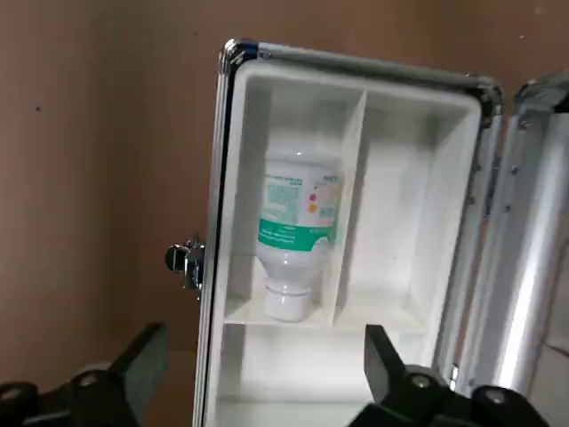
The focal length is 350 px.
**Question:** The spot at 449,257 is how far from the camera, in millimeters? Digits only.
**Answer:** 213

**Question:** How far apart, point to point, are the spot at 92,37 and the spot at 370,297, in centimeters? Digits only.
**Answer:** 29.2

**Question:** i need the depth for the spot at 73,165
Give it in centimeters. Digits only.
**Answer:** 28.4

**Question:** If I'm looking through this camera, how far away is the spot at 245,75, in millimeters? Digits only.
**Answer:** 177

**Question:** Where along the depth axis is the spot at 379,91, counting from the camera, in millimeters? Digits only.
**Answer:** 188

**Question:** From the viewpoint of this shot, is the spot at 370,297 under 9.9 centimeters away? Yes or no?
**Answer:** No.

